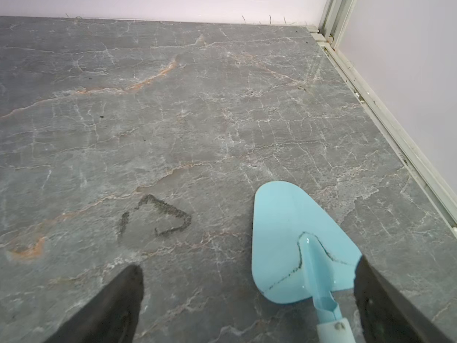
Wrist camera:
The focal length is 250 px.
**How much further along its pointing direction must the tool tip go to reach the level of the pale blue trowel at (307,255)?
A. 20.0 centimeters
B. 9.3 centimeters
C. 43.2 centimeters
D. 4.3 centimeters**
D.

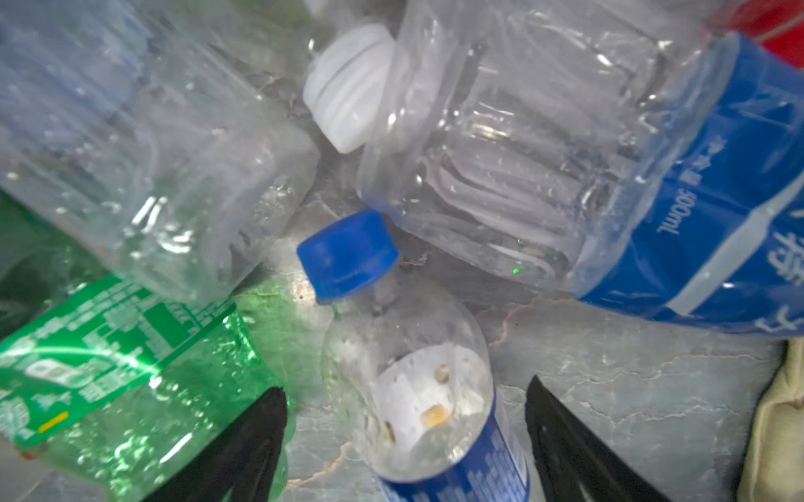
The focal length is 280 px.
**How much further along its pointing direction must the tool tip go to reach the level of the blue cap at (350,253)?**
1.4 centimeters

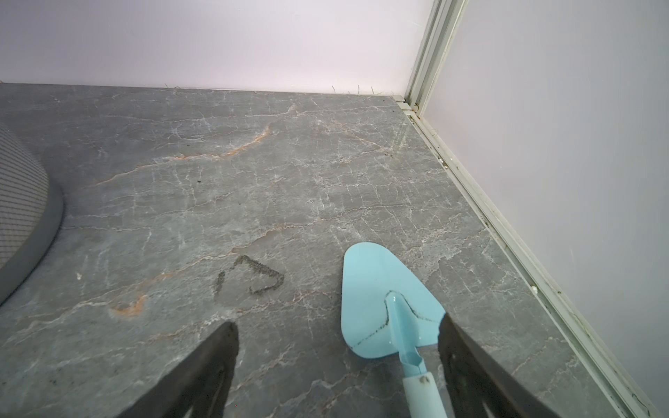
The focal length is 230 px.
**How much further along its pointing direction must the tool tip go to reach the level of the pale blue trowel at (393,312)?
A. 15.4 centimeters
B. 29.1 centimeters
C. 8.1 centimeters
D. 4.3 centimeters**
D.

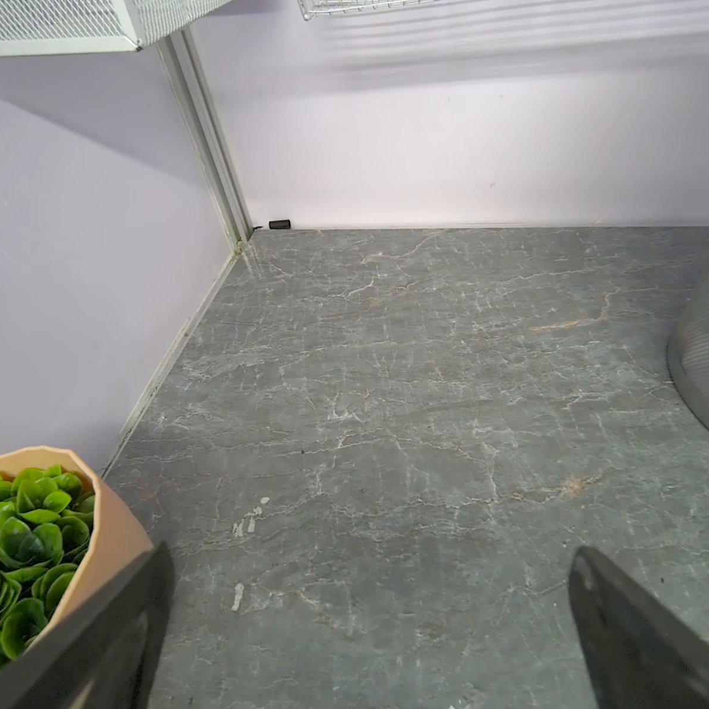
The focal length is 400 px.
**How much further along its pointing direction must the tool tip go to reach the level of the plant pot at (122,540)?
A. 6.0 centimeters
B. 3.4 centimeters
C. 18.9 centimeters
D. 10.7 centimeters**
D.

